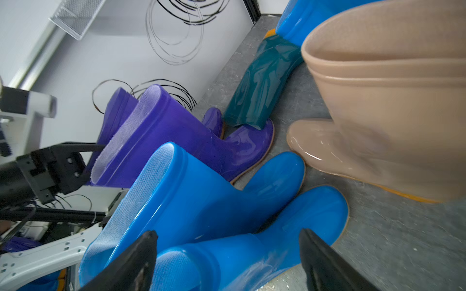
how much to move the arm left or right and up or down so it lines up with the tan boot @ 387,113
Answer in a sentence.
Answer:
To line the gripper up with the tan boot @ 387,113, it should move 0.111 metres to the right and 0.055 metres up.
Is the gripper's aim off the blue boot @ 180,201 by no more than 0.026 metres? Return a boolean.
Answer:
False
how far is the glossy purple rubber boot @ 159,122 off the gripper line vertically in the hand cam
Answer in a sentence.
Answer:
The tool-frame vertical offset from the gripper line to the glossy purple rubber boot @ 159,122 comes out to 0.014 metres up.
How far do the fingertips need to slide left or right to match up with the glossy purple rubber boot @ 159,122? Answer in a sentence.
Answer:
In the left-right direction, the glossy purple rubber boot @ 159,122 is displaced from the claw by 0.096 metres to the left.
How much more must the gripper move forward for its fingers to be level with the blue boot @ 180,201? Answer in a sentence.
Answer:
For the fingertips to be even with the blue boot @ 180,201, the arm must advance 0.058 metres.
